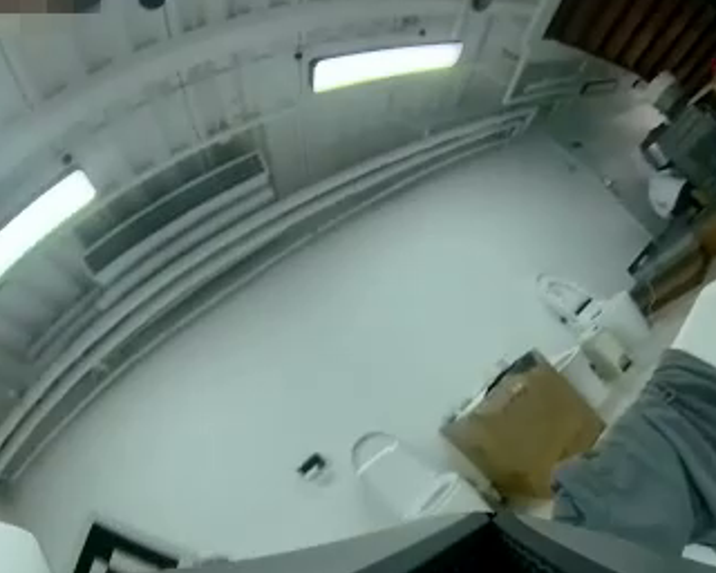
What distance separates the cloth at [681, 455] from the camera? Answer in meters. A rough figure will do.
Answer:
0.3
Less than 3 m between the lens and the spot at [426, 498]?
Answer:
Yes.
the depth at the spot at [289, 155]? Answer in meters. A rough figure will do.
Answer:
2.7
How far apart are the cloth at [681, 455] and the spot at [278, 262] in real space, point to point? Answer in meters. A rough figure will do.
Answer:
2.8
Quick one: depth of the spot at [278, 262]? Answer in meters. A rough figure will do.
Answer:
2.8
